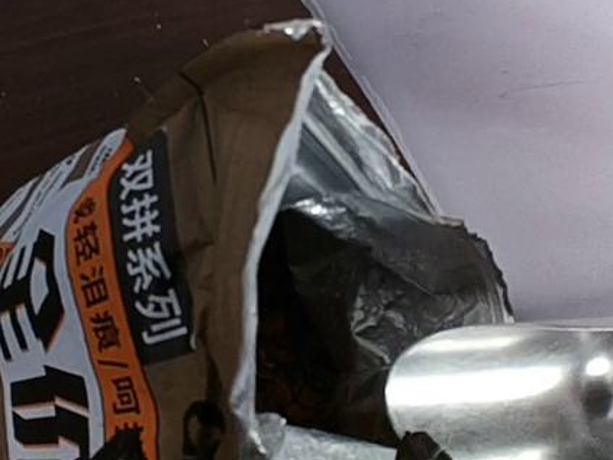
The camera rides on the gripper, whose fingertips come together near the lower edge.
**Question:** Is the shiny metal scoop leftwards compared to the claw?
**Answer:** no

**Question:** How far is it, along the gripper's heading, from the fingertips to the shiny metal scoop (cm)?
**Answer:** 2.7 cm

